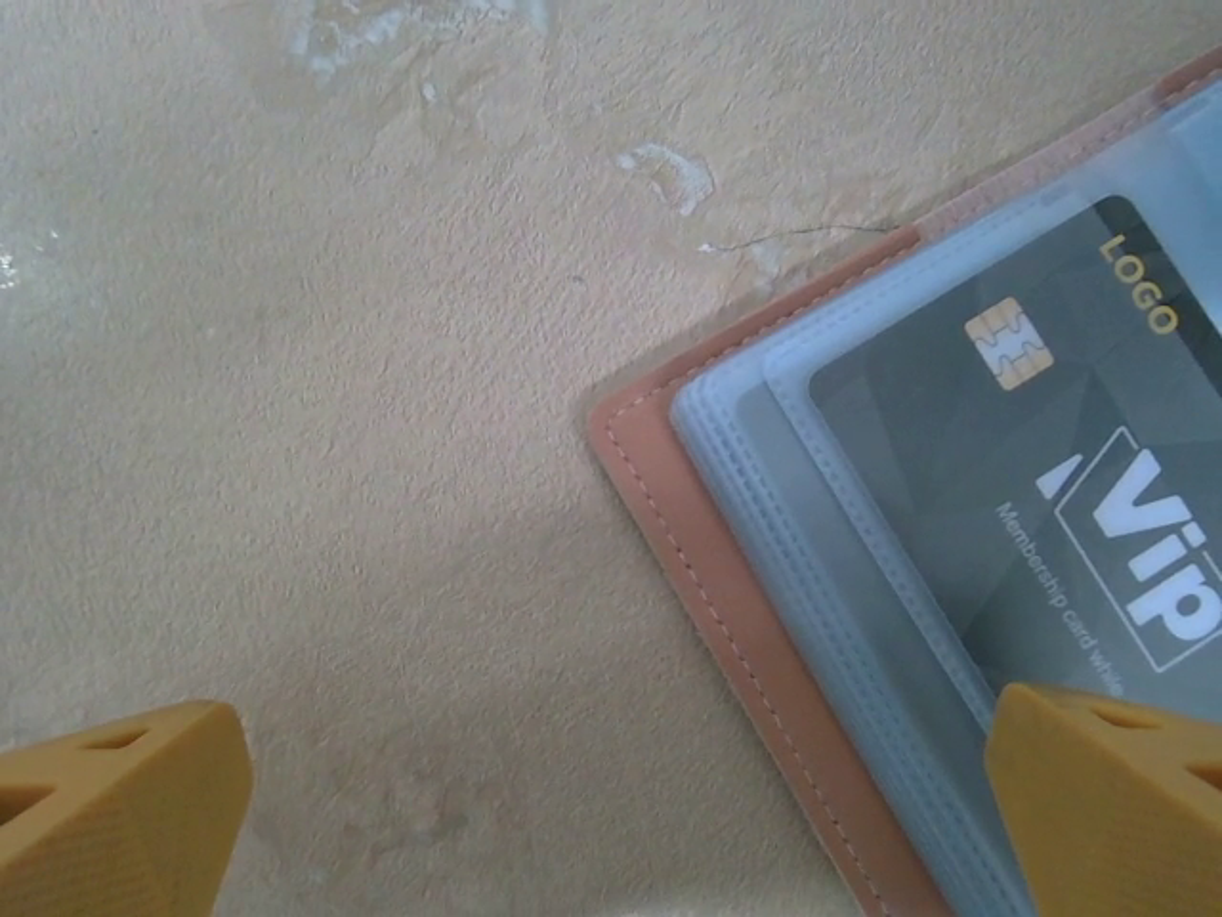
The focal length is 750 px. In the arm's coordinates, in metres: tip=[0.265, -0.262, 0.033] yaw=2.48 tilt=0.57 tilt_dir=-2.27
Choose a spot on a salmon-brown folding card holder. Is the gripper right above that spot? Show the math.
Salmon-brown folding card holder: at (923, 488)
Spot straight below the gripper: (606, 698)
Error right in the picture ≈ 0.041 m
Error up in the picture ≈ 0.031 m
Picture right, in the arm's axes = (cos(yaw), sin(yaw)) = (cos(2.48), sin(2.48)) = (-0.789, 0.614)
Picture up, in the arm's axes = (-sin(yaw), cos(yaw)) = (-0.614, -0.789)
Move = error right × picture right + error up × picture up = 0.041 × (-0.789, 0.614) + 0.031 × (-0.614, -0.789) = (-0.051, 0.001) m
Goal = tip + move = (0.265, -0.262) + (-0.051, 0.001) = (0.214, -0.261) m
Distance to move = √((-0.051)² + 0.001²) = 0.051 m
Lined up (within 0.02 m)? 0.051 ≥ 0.02, so no
